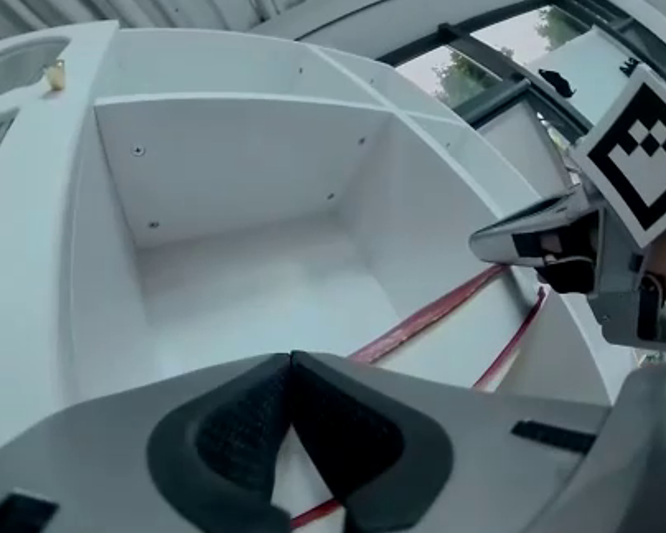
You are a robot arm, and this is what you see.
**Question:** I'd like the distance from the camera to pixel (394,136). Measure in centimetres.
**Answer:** 36.5 centimetres

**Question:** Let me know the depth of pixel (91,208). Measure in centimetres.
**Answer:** 12.7 centimetres

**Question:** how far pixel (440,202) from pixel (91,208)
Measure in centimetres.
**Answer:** 40.1 centimetres

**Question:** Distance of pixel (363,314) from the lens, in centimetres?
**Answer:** 44.9 centimetres

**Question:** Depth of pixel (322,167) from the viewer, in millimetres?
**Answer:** 386 millimetres

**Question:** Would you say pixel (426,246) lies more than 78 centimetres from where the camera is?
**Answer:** nope

